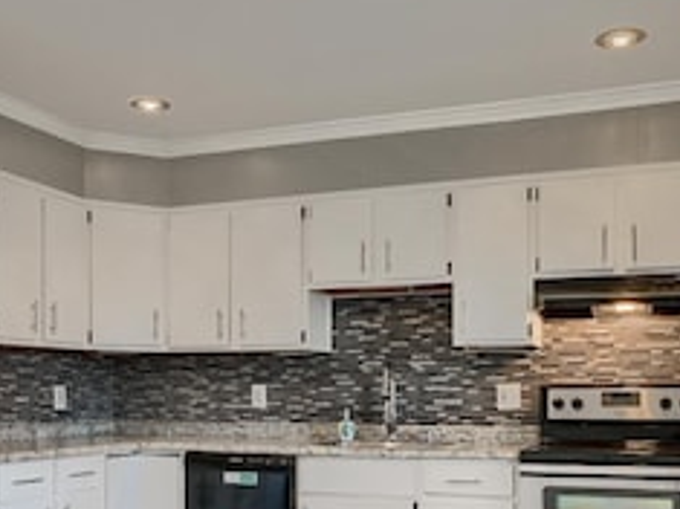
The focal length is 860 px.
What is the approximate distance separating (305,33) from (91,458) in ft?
7.06

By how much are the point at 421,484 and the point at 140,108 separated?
2210 mm

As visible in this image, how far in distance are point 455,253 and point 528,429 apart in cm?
94

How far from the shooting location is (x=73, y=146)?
15.1ft

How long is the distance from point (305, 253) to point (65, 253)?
1196mm

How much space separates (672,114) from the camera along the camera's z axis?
153 inches

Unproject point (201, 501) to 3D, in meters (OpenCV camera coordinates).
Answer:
(-0.69, 1.23, 4.13)

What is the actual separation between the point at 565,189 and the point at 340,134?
3.79 feet

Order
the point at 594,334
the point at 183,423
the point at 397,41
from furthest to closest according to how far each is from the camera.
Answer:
the point at 183,423 > the point at 594,334 > the point at 397,41

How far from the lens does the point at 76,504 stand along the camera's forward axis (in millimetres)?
3863

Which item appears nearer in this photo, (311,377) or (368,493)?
(368,493)

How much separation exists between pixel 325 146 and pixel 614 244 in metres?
1.52

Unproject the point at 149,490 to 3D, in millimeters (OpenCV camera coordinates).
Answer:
(-966, 1202, 4233)

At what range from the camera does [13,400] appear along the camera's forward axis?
13.8 ft

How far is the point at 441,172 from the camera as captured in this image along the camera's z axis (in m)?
4.22

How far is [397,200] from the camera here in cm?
425

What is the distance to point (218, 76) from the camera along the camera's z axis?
150 inches

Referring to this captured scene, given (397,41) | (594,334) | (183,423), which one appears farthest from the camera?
(183,423)

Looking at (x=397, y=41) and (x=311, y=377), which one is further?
(x=311, y=377)

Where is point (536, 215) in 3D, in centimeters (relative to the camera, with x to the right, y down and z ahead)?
(91, -16, 400)

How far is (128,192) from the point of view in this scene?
472 cm

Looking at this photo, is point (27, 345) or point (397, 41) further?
point (27, 345)

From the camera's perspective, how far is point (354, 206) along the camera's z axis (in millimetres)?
4323
